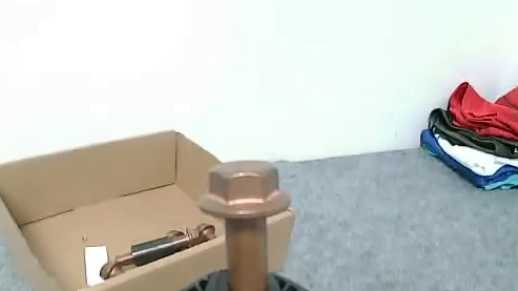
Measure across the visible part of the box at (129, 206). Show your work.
Real size ~ 19.0 cm
Edge pixels: (24, 276), (210, 154)
Apparent size = sqrt((210 - 24)**2 + (276 - 154)**2) = 222 px
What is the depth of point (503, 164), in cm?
59.2
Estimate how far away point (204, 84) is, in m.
0.524
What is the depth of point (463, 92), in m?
0.654
